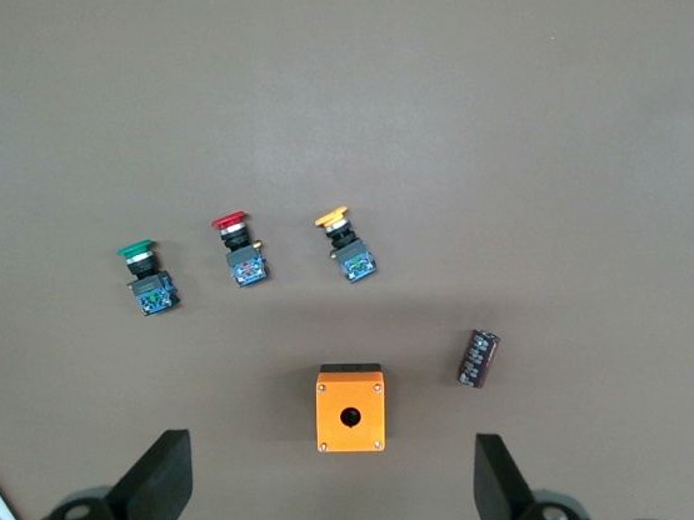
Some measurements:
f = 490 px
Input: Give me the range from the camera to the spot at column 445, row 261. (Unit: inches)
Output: 21.8in.
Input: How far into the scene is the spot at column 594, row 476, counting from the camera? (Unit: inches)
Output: 22.7in.
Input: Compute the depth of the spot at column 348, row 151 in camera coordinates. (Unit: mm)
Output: 545mm.
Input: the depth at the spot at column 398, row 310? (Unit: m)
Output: 0.562m.
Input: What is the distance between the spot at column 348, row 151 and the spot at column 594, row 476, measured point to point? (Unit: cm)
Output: 49.6cm.
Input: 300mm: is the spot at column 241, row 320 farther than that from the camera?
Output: Yes.
